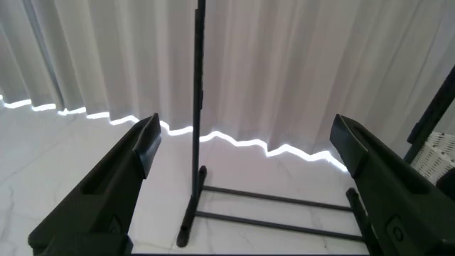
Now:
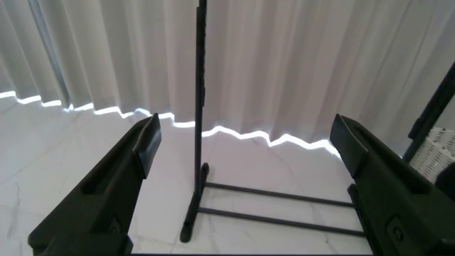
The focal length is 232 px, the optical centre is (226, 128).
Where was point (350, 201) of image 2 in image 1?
[348, 205]
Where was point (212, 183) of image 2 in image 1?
[209, 186]
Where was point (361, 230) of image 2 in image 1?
[359, 234]
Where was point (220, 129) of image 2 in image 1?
[217, 134]
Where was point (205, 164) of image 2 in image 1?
[203, 167]
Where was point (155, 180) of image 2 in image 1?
[152, 184]
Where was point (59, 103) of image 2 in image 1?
[52, 106]
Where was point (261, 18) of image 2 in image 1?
[260, 20]
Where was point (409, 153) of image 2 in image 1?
[408, 157]
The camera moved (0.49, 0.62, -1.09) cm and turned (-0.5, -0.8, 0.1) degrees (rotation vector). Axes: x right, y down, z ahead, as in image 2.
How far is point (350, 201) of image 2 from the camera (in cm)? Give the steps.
Match in image 1: (348, 205)
Lens distortion: small
With the camera's turn undone = (348, 205) rotated by (0.5, 0.8, -0.1) degrees = (352, 203)
Disparity in x = 352 - 350 = 2 px, too small to triangulate
Estimated depth ≈ 104.6 cm
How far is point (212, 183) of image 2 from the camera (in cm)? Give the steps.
Match in image 1: (209, 186)
Lens distortion: small
With the camera's turn undone = (209, 186) rotated by (0.5, 0.8, -0.1) degrees = (212, 184)
Disparity in y = 184 - 183 = 1 px, too small to triangulate
Estimated depth ≈ 106.4 cm
